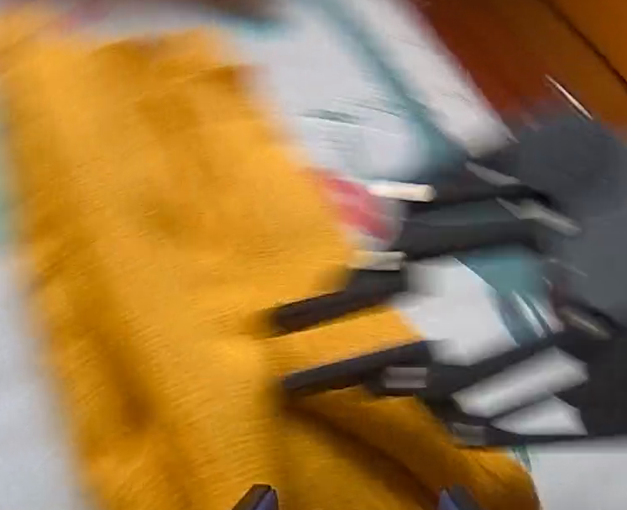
Where in the image do you see the mustard-yellow ribbed knit garment, and how far from the camera (in centimeters)? (159, 251), 27.8 cm
